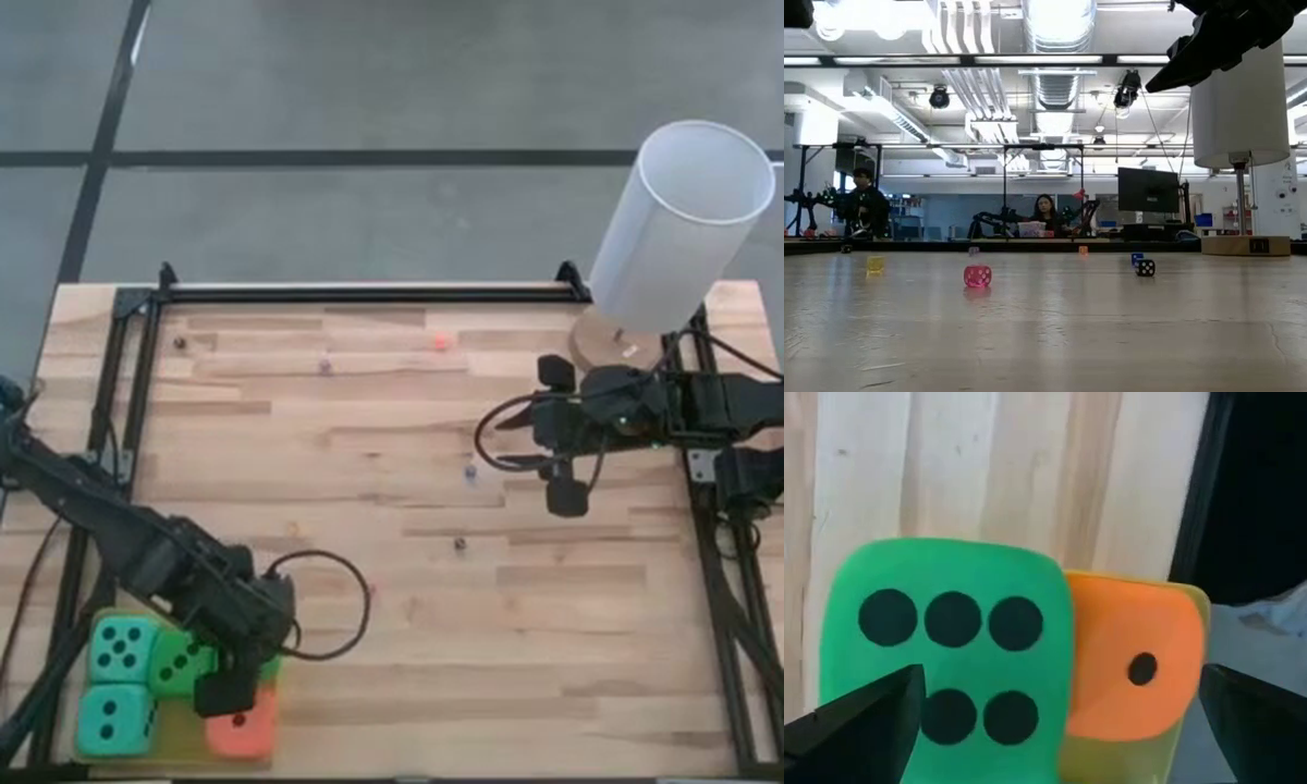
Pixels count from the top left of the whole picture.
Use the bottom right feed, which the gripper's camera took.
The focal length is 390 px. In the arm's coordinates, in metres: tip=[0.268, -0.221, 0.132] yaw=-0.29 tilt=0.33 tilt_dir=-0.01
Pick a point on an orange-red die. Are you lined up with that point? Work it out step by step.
Orange-red die: pixel (1136, 673)
Where the gripper would land: (1017, 627)
Gap right in the picture ≈ 0.060 m
Gap up in the picture ≈ -0.031 m
Picture right, in the arm's axes = (cos(yaw), sin(yaw)) = (cos(-0.29), sin(-0.29)) = (0.958, -0.286)
Picture up, in the arm's axes = (-sin(yaw), cos(yaw)) = (0.286, 0.958)
Move = gap right * picture right + gap up * picture up = 0.060 * (0.958, -0.286) + (-0.031) * (0.286, 0.958) = (0.049, -0.047) m
Target = tip + move = (0.268, -0.221) + (0.049, -0.047) = (0.317, -0.268) m
Distance to move = sqrt(0.049^2 + (-0.047)^2) = 0.068 m
Lined up (within 0.02 m)? 0.068 >= 0.02, so no
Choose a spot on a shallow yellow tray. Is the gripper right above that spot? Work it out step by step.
Shallow yellow tray: pixel (1133, 765)
Where the gripper would land: (1017, 627)
Gap right in the picture ≈ 0.092 m
Gap up in the picture ≈ -0.119 m
Picture right, in the arm's axes = (cos(yaw), sin(yaw)) = (cos(-0.29), sin(-0.29)) = (0.958, -0.286)
Picture up, in the arm's axes = (-sin(yaw), cos(yaw)) = (0.286, 0.958)
Move = gap right * picture right + gap up * picture up = 0.092 * (0.958, -0.286) + (-0.119) * (0.286, 0.958) = (0.054, -0.140) m
Target = tip + move = (0.268, -0.221) + (0.054, -0.140) = (0.322, -0.361) m
Distance to move = sqrt(0.054^2 + (-0.140)^2) = 0.150 m
Lined up (within 0.02 m)? 0.150 >= 0.02, so no
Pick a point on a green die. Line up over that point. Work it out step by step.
Green die: pixel (945, 673)
Where the gripper would land: (1017, 627)
Gap right in the picture ≈ -0.029 m
Gap up in the picture ≈ -0.017 m
Picture right, in the arm's axes = (cos(yaw), sin(yaw)) = (cos(-0.29), sin(-0.29)) = (0.958, -0.286)
Picture up, in the arm's axes = (-sin(yaw), cos(yaw)) = (0.286, 0.958)
Move = gap right * picture right + gap up * picture up = -0.029 * (0.958, -0.286) + (-0.017) * (0.286, 0.958) = (-0.033, -0.008) m
Target = tip + move = (0.268, -0.221) + (-0.033, -0.008) = (0.235, -0.229) m
Distance to move = sqrt((-0.033)^2 + (-0.008)^2) = 0.034 m
Lined up already (within 0.02 m)? 0.034 >= 0.02, so no
